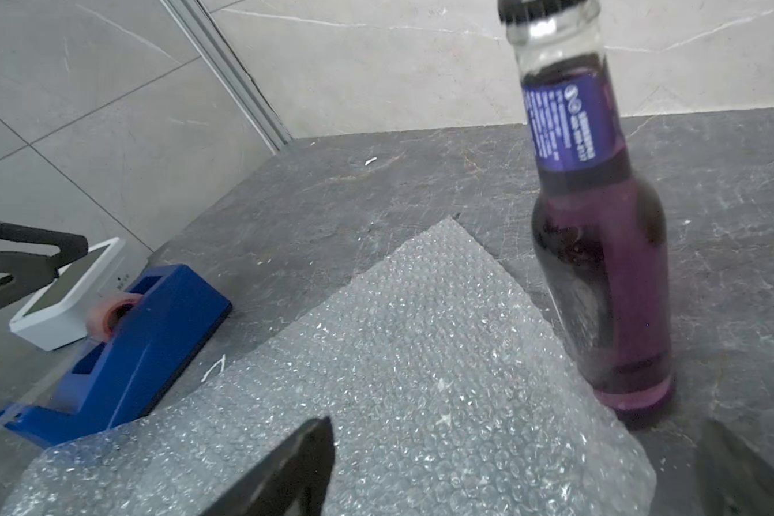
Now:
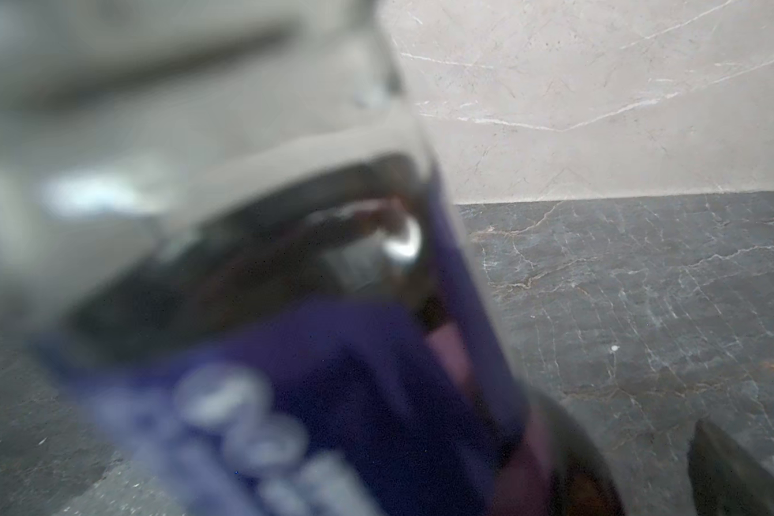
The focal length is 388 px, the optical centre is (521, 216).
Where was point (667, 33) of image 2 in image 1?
out of view
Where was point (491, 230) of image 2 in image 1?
hidden
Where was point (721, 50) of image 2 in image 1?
out of view
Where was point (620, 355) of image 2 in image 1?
[691, 226]
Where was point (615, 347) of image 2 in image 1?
[688, 221]
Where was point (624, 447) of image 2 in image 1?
[687, 278]
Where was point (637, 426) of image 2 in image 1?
[698, 267]
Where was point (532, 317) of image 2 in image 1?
hidden
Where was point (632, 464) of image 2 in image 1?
[691, 287]
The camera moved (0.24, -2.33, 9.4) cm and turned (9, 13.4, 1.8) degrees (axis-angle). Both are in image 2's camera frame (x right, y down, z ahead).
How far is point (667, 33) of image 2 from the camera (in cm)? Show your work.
Same point in image 1: out of view, so can't triangulate
Estimated depth ≈ 30.7 cm
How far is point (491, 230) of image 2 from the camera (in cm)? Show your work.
Same point in image 1: hidden, so can't triangulate
Estimated depth ≈ 36.2 cm
